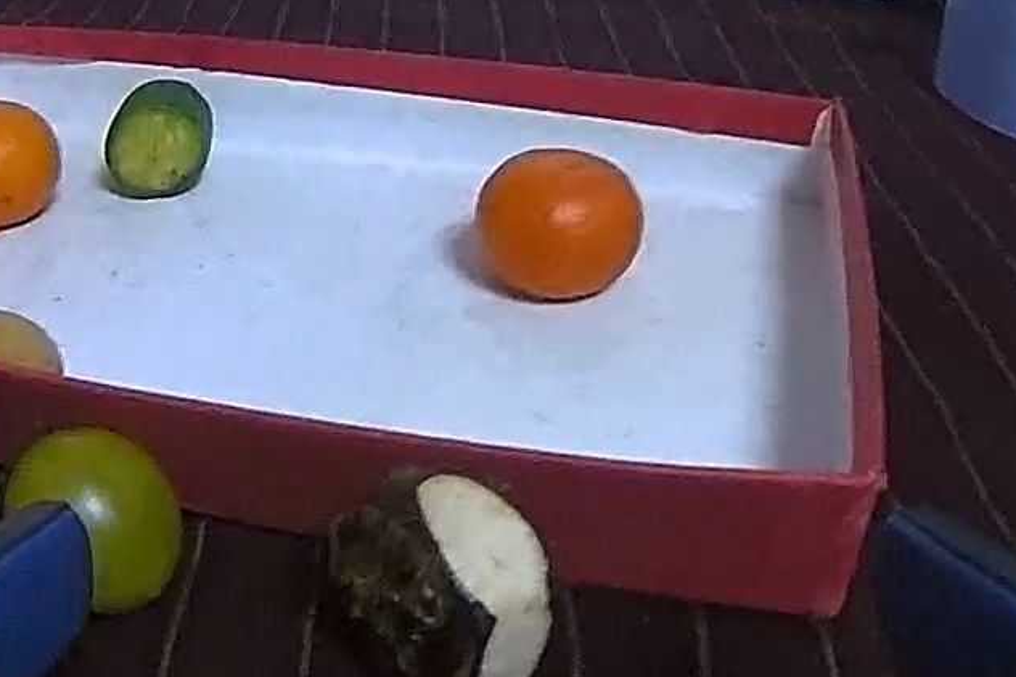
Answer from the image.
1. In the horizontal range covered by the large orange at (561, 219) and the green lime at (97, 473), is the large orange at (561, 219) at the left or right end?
right
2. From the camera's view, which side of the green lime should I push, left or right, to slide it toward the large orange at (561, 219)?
left
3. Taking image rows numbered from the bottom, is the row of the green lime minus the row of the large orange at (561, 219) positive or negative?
negative
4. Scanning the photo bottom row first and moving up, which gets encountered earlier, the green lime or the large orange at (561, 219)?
the green lime
